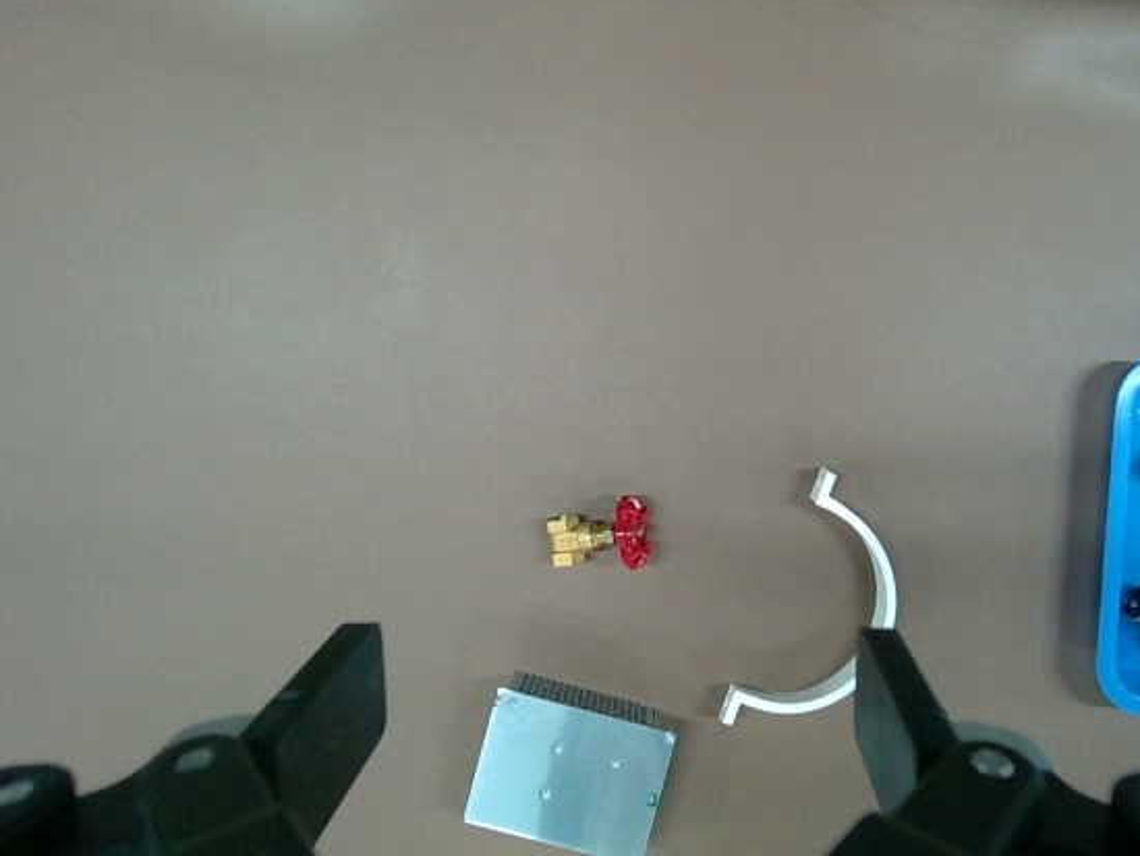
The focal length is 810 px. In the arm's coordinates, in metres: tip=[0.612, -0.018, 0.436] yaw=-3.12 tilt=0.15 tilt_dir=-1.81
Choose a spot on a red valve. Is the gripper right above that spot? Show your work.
Red valve: at (633, 525)
Going straight down, the gripper lands at: (636, 483)
Offset right in the image ≈ -0.003 m
Offset up in the image ≈ -0.026 m
Image right, in the arm's axes = (cos(yaw), sin(yaw)) = (cos(-3.12), sin(-3.12)) = (-1.000, -0.022)
Image up, in the arm's axes = (-sin(yaw), cos(yaw)) = (0.022, -1.000)
Move = offset right × image right + offset up × image up = -0.003 × (-1.000, -0.022) + (-0.026) × (0.022, -1.000) = (0.002, 0.026) m
Target = tip + move = (0.612, -0.018) + (0.002, 0.026) = (0.614, 0.008) m
Length of the move = √(0.002² + 0.026²) = 0.026 m
Lined up (within 0.02 m)? 0.026 ≥ 0.02, so no
